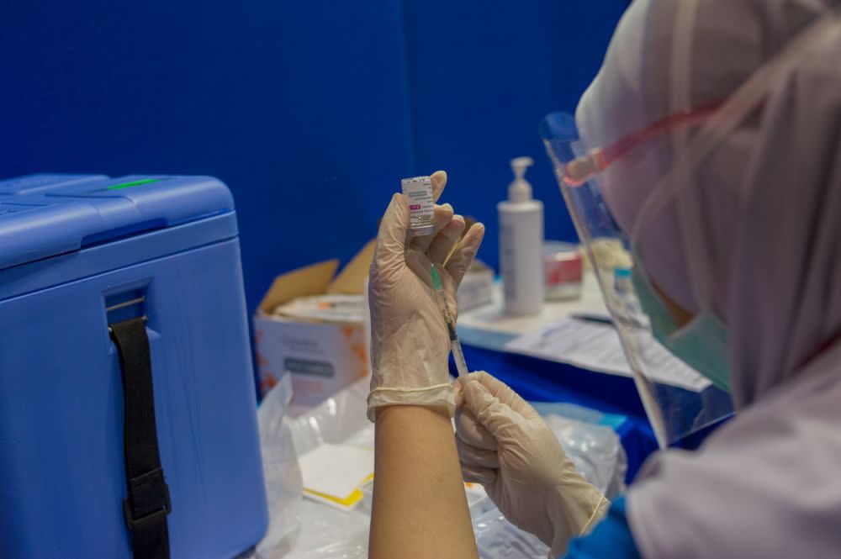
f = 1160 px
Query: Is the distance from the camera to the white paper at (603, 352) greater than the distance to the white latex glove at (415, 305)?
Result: Yep
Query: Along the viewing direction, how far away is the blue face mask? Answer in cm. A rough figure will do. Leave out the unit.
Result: 76
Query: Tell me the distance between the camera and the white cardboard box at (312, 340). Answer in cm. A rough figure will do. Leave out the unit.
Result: 125
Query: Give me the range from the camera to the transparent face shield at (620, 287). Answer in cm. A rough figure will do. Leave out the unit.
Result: 84
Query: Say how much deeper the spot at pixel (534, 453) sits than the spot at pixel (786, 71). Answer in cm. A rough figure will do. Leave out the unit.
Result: 24
